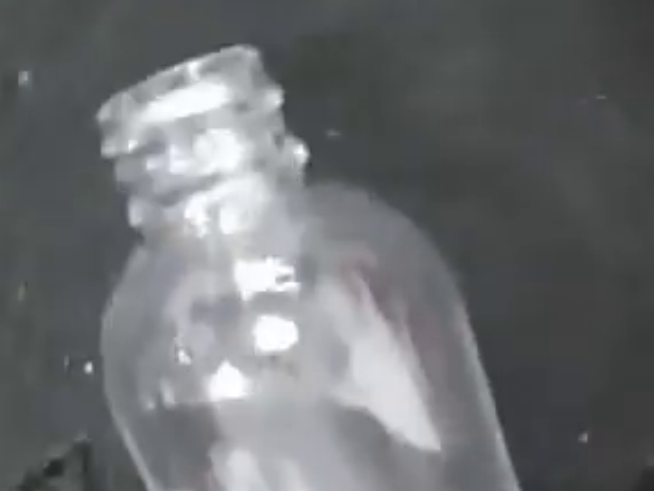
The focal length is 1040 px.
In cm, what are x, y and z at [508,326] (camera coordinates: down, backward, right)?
(1.1, -14.1, 2.4)

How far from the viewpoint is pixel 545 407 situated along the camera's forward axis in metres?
0.14

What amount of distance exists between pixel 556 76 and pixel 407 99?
1.8cm

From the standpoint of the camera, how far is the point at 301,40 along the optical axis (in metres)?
0.13

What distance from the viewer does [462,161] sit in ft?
0.44

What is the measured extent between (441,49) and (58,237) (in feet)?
0.17

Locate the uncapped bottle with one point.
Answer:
[244,313]

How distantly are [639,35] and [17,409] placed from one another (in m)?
0.09

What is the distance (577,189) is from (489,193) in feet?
0.04

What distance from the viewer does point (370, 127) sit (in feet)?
0.43

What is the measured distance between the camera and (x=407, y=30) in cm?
12.9

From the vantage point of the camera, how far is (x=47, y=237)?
0.436 ft

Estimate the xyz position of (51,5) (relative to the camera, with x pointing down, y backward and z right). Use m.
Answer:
(-0.029, -0.124, -0.033)

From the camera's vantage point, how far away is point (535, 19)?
12.9 centimetres

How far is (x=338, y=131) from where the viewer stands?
132 millimetres
